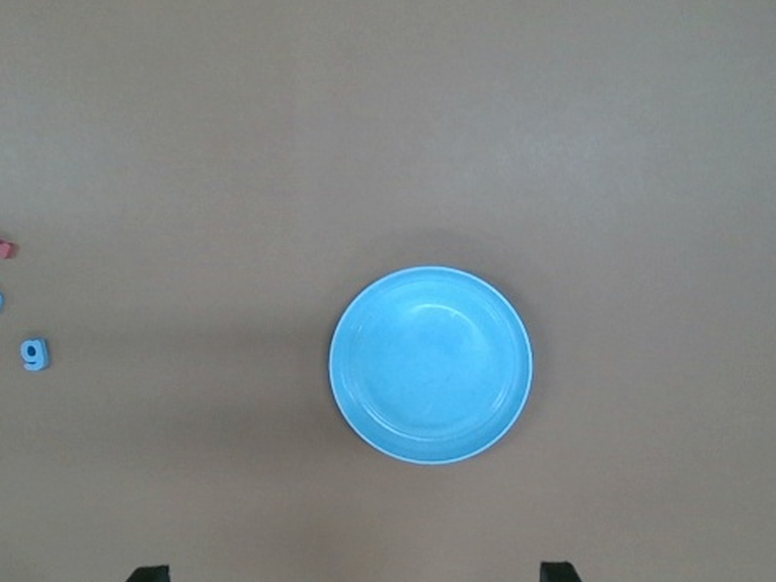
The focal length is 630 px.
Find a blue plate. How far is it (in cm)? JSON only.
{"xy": [430, 364], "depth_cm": 63.1}
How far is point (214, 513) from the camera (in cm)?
68.3
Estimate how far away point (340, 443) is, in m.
0.658
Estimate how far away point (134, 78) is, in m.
0.599
